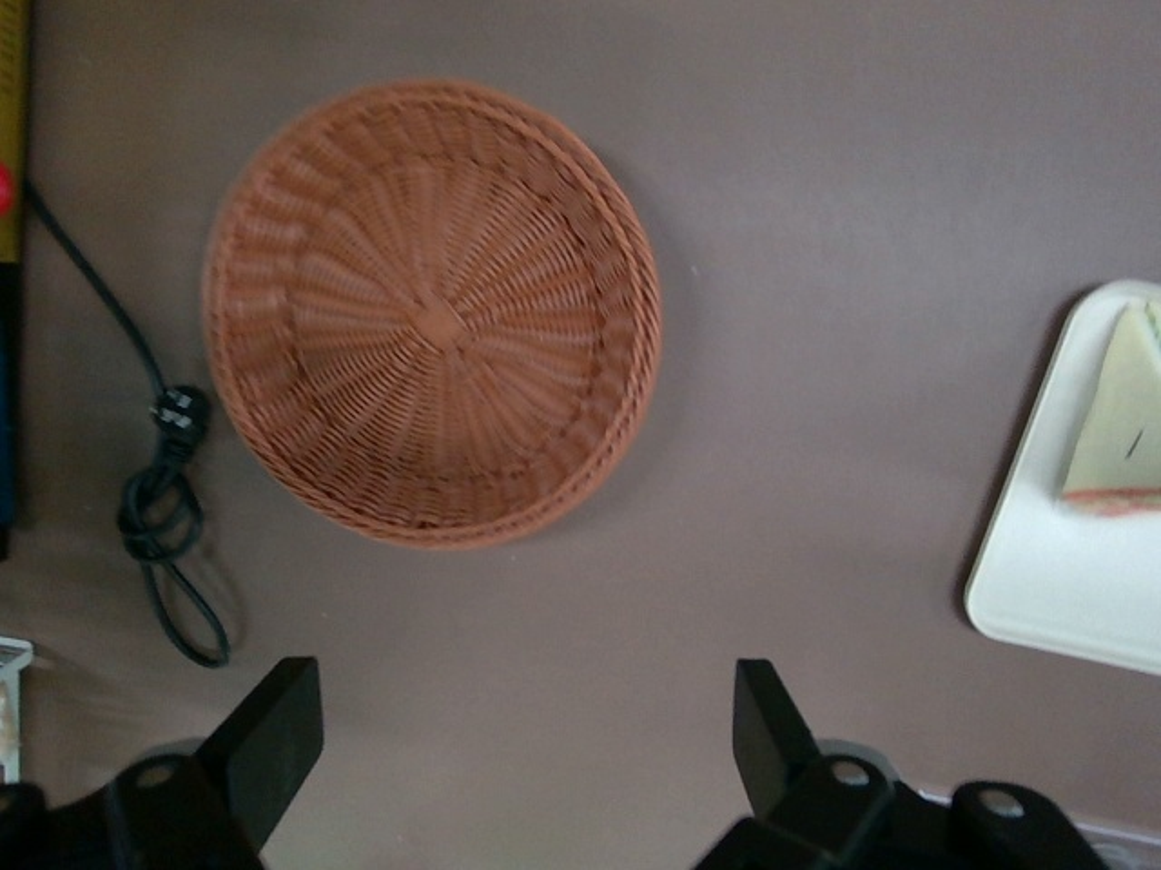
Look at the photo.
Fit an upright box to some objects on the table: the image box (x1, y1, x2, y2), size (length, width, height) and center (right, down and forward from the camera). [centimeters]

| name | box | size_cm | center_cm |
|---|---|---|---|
| brown wicker basket | [205, 82, 660, 547] | [28.4, 28.3, 6.0] | [-9.4, -7.2, 47.3] |
| black coiled cable | [25, 183, 230, 669] | [36.2, 9.4, 2.8] | [-31.2, -0.2, 51.6] |

